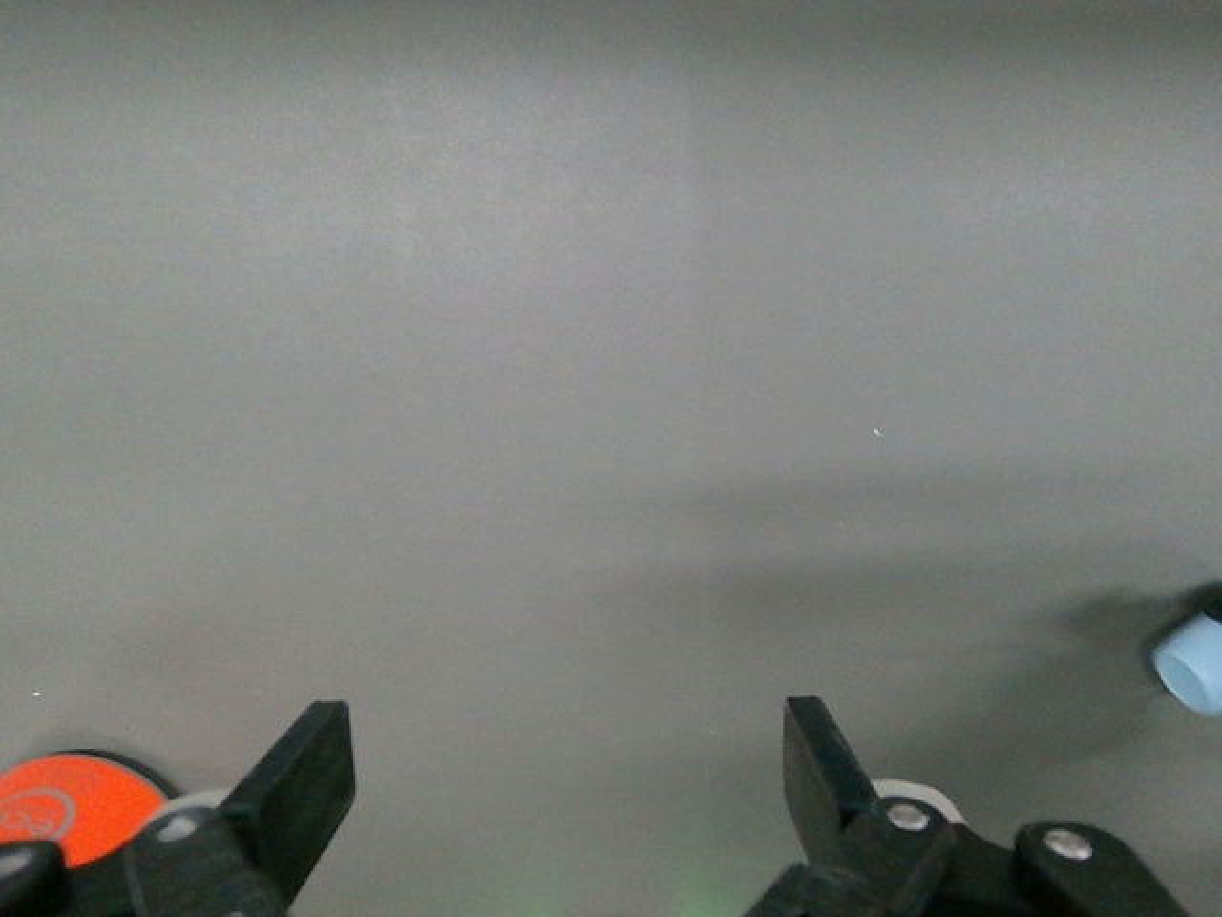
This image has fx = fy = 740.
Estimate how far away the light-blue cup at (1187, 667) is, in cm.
57.3
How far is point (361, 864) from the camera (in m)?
0.643
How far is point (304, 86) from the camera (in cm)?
51.3
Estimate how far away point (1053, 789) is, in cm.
63.1
